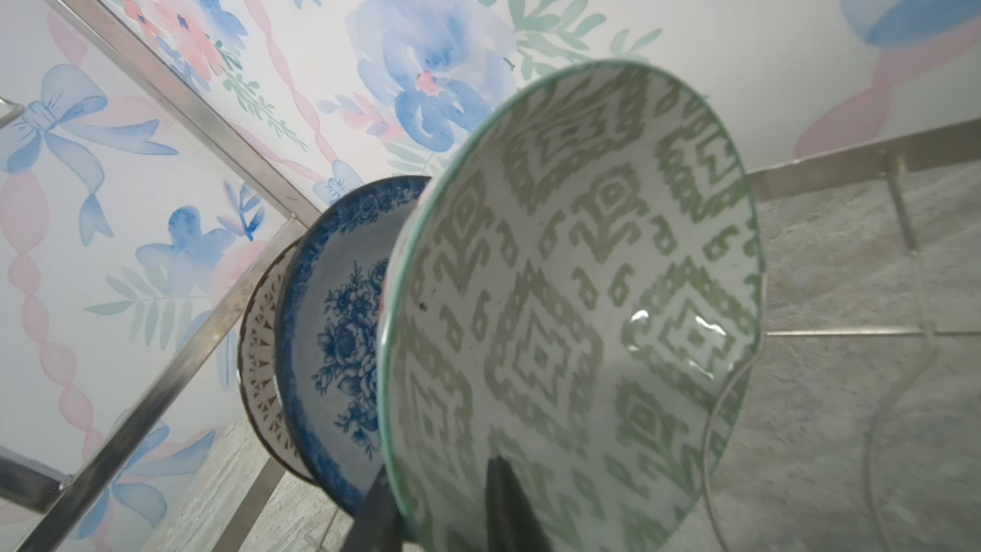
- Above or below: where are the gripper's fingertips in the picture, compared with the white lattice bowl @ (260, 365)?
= below
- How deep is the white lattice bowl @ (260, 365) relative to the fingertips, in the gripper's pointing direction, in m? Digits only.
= 0.067
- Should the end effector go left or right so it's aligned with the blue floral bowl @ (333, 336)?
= left
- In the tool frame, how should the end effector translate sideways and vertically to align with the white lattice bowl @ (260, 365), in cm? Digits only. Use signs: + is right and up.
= -7.8, -2.7
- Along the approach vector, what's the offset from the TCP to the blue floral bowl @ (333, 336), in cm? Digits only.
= 6.4
